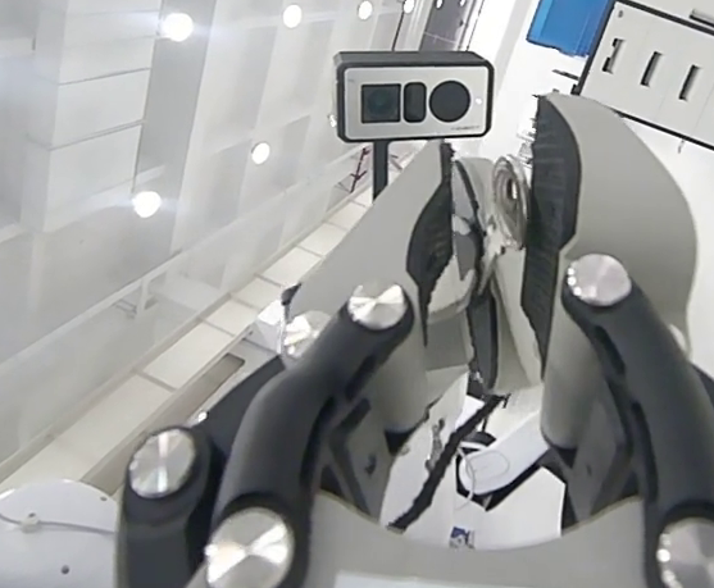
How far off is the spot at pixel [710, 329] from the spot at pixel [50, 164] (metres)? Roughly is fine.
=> approx 3.63 m
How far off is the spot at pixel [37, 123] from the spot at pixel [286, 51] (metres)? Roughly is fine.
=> approx 2.28 m
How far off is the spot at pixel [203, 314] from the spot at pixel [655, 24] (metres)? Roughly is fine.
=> approx 4.75 m
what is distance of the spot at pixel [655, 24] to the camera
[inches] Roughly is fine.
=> Roughly 69 in from the viewpoint.
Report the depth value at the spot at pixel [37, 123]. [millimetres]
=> I'd say 3522 mm.
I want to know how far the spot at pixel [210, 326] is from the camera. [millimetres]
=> The depth is 5862 mm.
